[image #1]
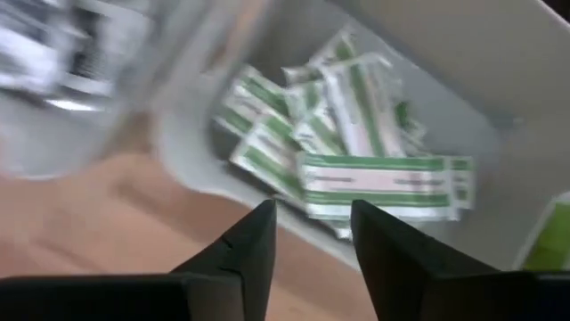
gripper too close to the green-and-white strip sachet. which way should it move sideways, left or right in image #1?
left
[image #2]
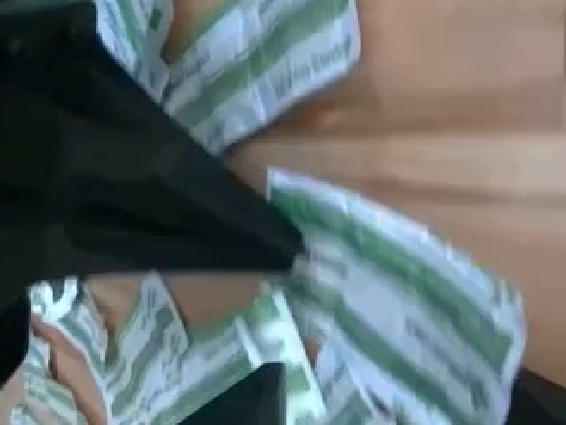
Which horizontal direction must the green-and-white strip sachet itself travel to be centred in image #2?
left
